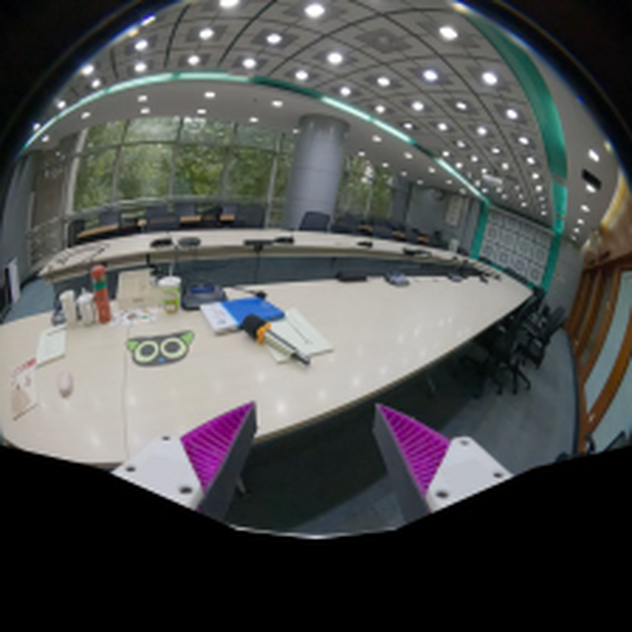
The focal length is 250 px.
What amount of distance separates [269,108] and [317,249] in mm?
3443

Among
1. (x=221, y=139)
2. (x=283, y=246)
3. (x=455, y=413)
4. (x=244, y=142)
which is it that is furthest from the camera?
(x=244, y=142)

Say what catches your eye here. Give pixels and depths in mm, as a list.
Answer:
- round pillar (317, 176): 3975 mm
- long curved white table (382, 339): 970 mm

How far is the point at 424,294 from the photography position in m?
1.662

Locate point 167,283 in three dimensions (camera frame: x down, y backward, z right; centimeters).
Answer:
(-11.8, -79.6, -55.3)

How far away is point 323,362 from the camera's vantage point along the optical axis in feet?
2.548

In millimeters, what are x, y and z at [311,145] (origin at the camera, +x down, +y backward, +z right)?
(-3118, -3751, -85)

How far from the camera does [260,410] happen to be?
0.555 meters

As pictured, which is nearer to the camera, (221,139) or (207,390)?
(207,390)

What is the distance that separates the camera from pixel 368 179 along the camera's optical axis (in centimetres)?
713.2

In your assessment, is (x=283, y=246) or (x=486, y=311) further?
(x=283, y=246)

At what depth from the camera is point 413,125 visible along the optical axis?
3.357 metres

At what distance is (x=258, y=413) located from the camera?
0.546 m

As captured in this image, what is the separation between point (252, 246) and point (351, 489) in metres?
2.044

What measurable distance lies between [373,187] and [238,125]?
16.267 ft

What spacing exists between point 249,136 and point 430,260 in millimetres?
4883

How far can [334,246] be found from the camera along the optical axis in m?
2.623

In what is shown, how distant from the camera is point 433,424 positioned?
1508mm
